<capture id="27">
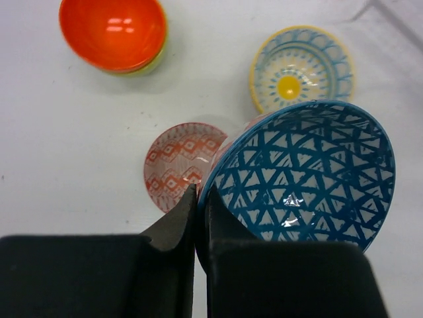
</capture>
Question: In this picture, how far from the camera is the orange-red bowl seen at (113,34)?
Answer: 32.6 centimetres

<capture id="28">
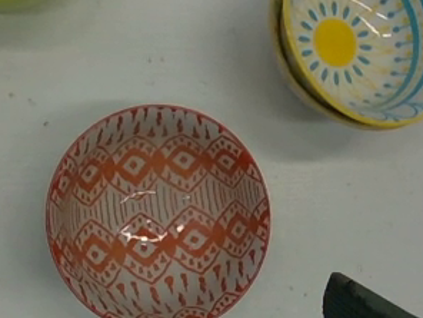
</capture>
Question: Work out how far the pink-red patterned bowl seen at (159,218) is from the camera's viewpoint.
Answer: 32.8 centimetres

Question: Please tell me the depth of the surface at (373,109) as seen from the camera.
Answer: 34.1 centimetres

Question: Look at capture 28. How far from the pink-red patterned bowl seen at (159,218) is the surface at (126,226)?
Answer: 2.0 centimetres

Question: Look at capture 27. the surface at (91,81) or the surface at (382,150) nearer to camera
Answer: the surface at (382,150)

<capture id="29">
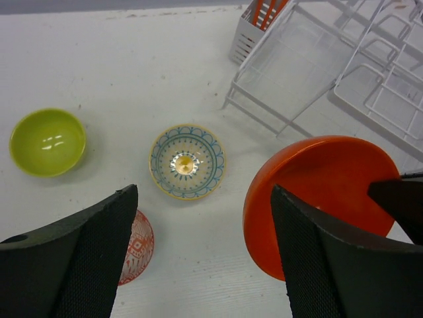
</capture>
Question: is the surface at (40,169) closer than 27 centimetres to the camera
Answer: no

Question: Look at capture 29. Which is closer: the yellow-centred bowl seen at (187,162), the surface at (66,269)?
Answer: the surface at (66,269)

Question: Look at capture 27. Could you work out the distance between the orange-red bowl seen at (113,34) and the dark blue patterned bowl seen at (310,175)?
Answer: 30.1 centimetres

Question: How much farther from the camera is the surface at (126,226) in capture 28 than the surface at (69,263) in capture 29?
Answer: 24.1 centimetres

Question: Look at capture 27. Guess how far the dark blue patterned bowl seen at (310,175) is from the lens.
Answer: 17.4 centimetres

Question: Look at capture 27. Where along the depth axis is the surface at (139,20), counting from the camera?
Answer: 32.4 centimetres

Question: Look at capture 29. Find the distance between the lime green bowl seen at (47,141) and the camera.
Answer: 42.7 centimetres

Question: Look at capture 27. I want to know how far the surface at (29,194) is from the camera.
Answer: 36.5 centimetres

